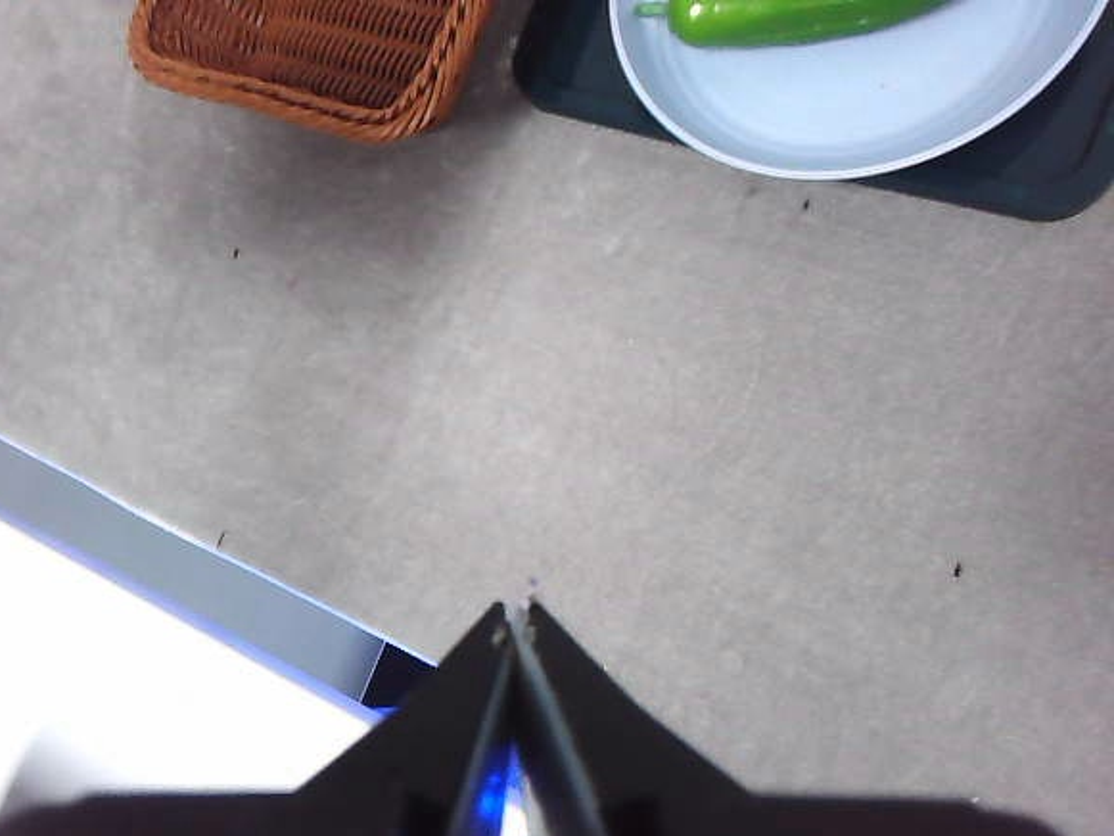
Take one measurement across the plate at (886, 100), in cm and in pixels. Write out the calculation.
Physical size ≈ 15.7 cm
Edge pixels: (633, 90), (1042, 90)
Apparent size = 1042 - 633 = 409 px
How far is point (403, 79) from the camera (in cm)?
43.8
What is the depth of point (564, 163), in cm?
42.2
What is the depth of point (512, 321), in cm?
41.9
